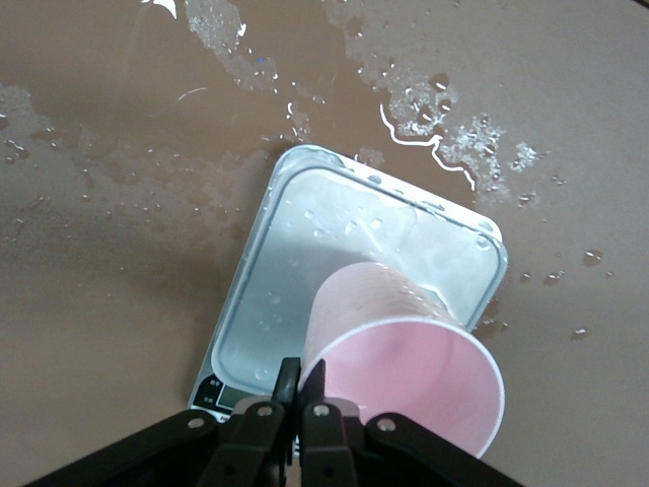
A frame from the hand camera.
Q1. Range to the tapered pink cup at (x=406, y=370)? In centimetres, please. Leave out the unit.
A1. 20

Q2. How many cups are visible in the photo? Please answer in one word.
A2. One

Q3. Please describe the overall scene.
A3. A pink cup with a white rim is tilted above a digital scale with a pale, wet platform. The scale rests on a brownish surface marked by puddles and droplets of liquid. Black gripper parts with visible screws extend into view at the bottom of the photo.

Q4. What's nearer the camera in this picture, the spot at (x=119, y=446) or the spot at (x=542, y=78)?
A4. spot at (x=119, y=446)

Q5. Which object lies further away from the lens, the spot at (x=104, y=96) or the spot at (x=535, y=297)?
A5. spot at (x=535, y=297)

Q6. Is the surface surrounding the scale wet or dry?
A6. The surface is wet, with water droplets and puddles scattered across it.

